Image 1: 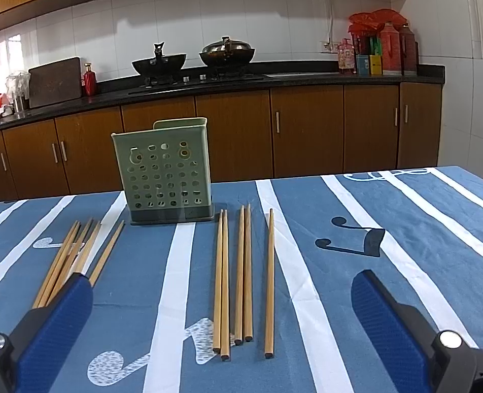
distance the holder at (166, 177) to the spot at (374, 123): 1.52 metres
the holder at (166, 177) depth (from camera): 0.42 metres
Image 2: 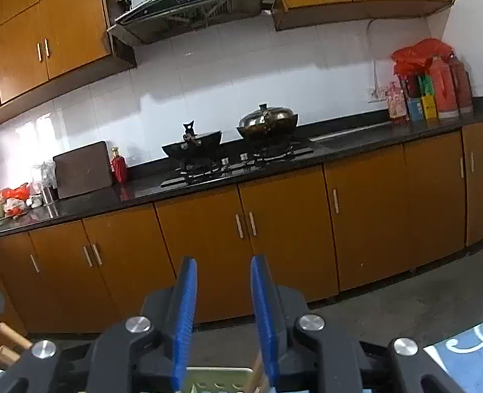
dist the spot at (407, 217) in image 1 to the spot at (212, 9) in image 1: 1.89 metres
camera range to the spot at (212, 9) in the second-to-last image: 1.77 metres
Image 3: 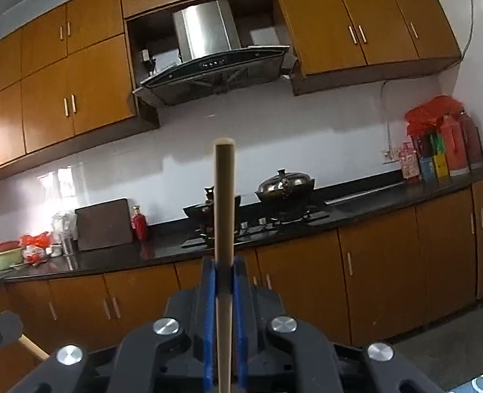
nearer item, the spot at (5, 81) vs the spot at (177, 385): the spot at (177, 385)
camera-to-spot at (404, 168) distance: 1.78 metres
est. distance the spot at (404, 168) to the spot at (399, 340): 1.03 metres
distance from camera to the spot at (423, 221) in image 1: 0.41 metres
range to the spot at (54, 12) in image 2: 1.26 metres
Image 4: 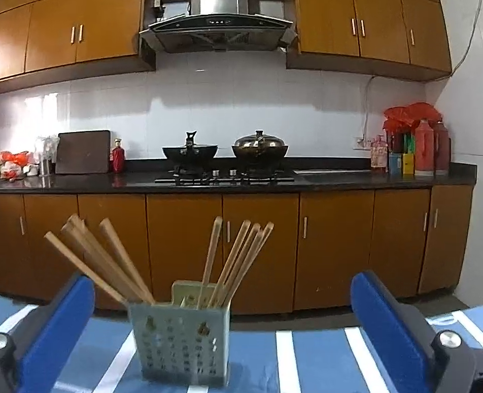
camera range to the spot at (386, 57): 1.60 metres
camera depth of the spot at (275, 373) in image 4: 0.41 metres
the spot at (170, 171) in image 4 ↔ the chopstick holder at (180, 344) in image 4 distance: 1.54 metres
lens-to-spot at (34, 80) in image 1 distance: 1.68 metres
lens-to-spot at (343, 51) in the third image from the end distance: 1.69 metres
